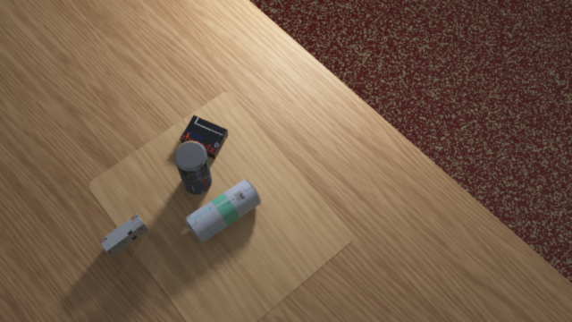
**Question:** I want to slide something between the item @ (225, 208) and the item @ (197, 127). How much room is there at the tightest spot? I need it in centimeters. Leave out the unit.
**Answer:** 7.3

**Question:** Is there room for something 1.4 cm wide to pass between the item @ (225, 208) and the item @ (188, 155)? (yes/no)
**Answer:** yes

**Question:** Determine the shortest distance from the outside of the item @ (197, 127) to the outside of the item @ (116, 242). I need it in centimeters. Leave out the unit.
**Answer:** 16.2

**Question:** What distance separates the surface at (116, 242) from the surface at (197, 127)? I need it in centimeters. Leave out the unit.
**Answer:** 25.5

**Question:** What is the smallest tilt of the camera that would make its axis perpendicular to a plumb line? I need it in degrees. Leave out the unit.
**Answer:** 68

